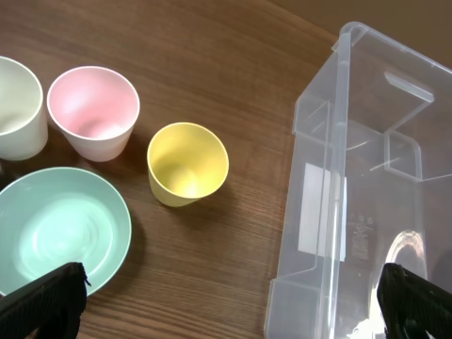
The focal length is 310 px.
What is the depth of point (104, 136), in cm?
35.1
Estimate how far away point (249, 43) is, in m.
0.476
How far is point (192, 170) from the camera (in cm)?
36.3
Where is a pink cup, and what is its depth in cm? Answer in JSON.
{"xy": [92, 95], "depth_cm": 31.2}
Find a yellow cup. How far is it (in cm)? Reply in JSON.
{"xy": [188, 161], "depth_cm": 35.6}
